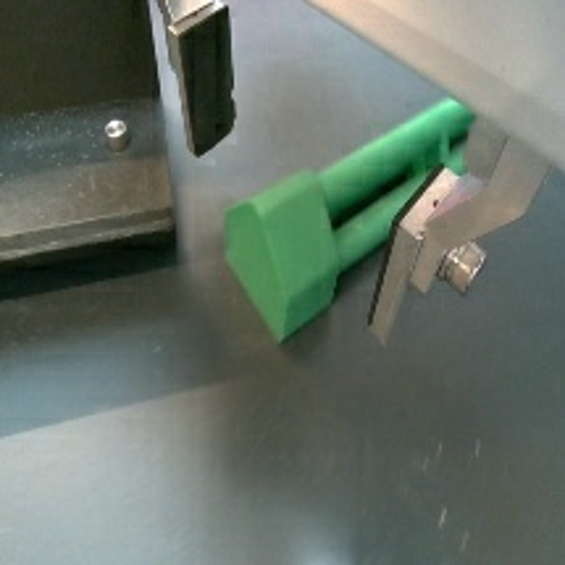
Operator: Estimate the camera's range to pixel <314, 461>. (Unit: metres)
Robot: I'd estimate 0.135 metres.
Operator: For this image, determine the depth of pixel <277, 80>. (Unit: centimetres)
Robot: Depth: 23.9 centimetres.
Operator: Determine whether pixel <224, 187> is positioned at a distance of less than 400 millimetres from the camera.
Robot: Yes.
